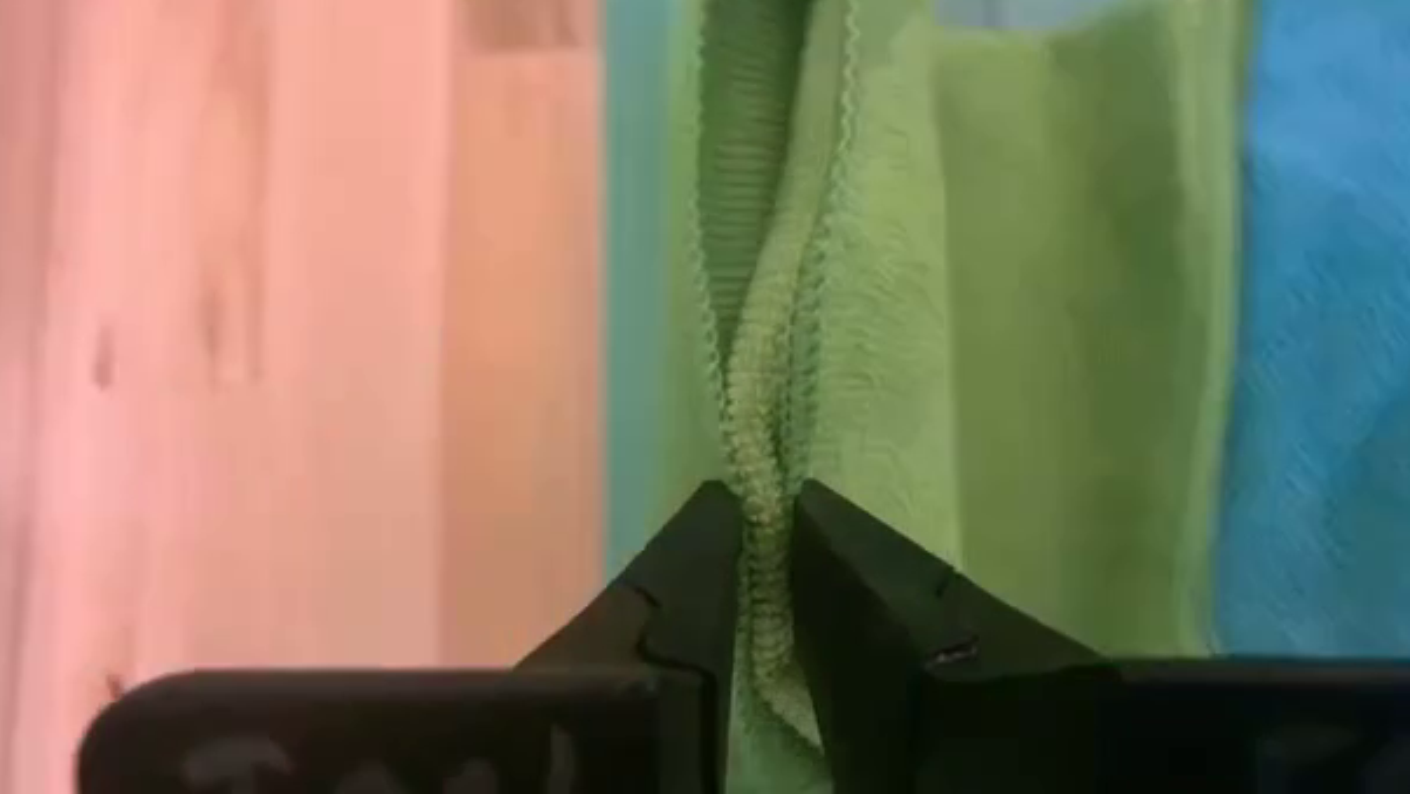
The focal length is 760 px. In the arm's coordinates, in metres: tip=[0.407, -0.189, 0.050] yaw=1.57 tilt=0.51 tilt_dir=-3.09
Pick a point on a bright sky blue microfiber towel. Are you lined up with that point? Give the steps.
Bright sky blue microfiber towel: pixel (1338, 303)
Where the gripper would land: (741, 499)
Offset right in the image ≈ 0.102 m
Offset up in the image ≈ 0.034 m
Image right, in the arm's axes = (cos(yaw), sin(yaw)) = (cos(1.57), sin(1.57)) = (0.001, 1.000)
Image up, in the arm's axes = (-sin(yaw), cos(yaw)) = (-1.000, 0.001)
Move = offset right × image right + offset up × image up = 0.102 × (0.001, 1.000) + 0.034 × (-1.000, 0.001) = (-0.034, 0.102) m
Target = tip + move = (0.407, -0.189) + (-0.034, 0.102) = (0.373, -0.087) m
Length of the move = √((-0.034)² + 0.102²) = 0.108 m
Lined up (within 0.02 m)? 0.108 ≥ 0.02, so no
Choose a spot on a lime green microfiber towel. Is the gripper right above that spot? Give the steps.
Lime green microfiber towel: pixel (989, 303)
Where the gripper would land: (741, 499)
Offset right in the image ≈ 0.047 m
Offset up in the image ≈ 0.038 m
Image right, in the arm's axes = (cos(yaw), sin(yaw)) = (cos(1.57), sin(1.57)) = (0.001, 1.000)
Image up, in the arm's axes = (-sin(yaw), cos(yaw)) = (-1.000, 0.001)
Move = offset right × image right + offset up × image up = 0.047 × (0.001, 1.000) + 0.038 × (-1.000, 0.001) = (-0.038, 0.047) m
Target = tip + move = (0.407, -0.189) + (-0.038, 0.047) = (0.369, -0.142) m
Length of the move = √((-0.038)² + 0.047²) = 0.060 m
Lined up (within 0.02 m)? 0.060 ≥ 0.02, so no
